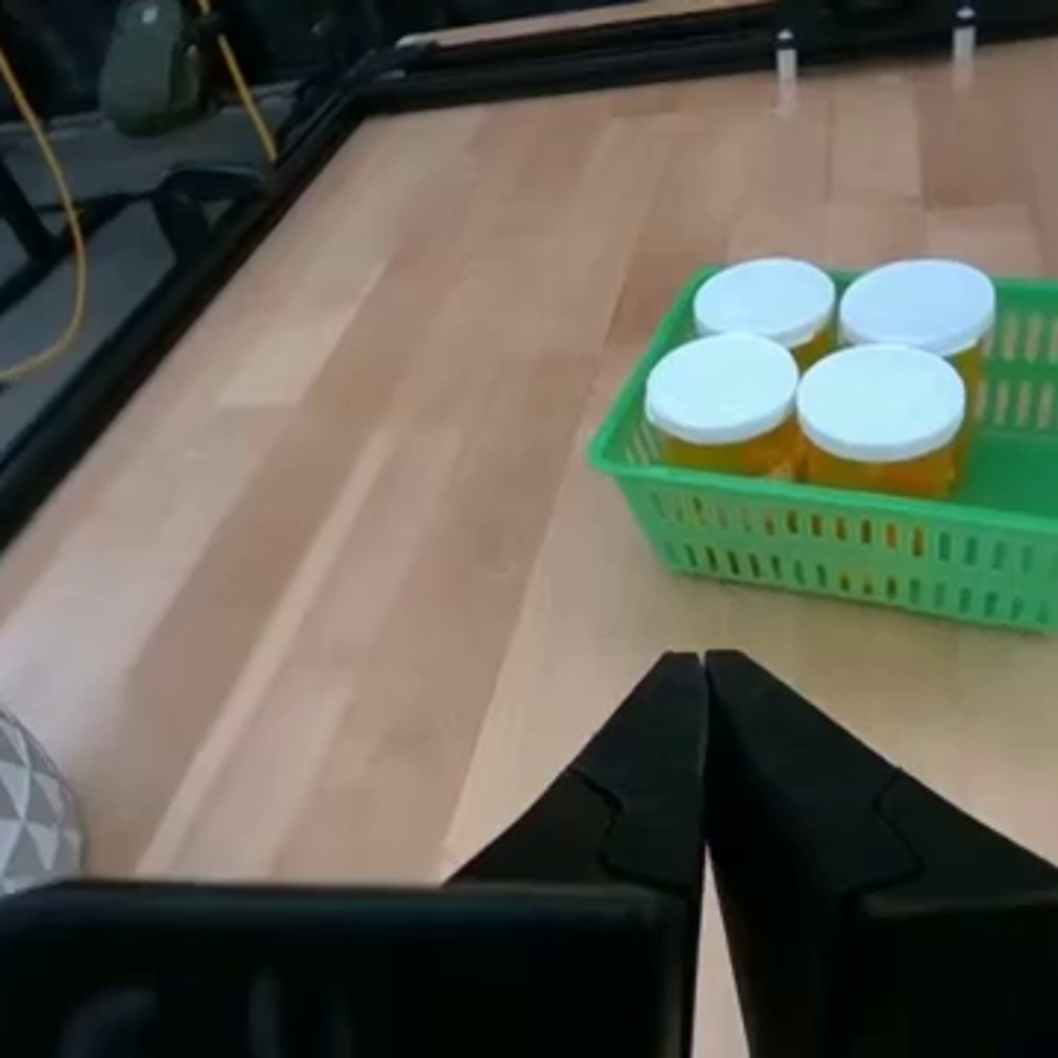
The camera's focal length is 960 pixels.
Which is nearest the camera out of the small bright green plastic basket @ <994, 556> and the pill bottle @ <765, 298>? The small bright green plastic basket.
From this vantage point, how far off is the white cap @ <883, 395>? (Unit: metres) 0.265 m.
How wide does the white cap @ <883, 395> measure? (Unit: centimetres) 4.4 cm.
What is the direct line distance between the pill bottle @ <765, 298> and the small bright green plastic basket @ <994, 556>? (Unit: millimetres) 111 mm.
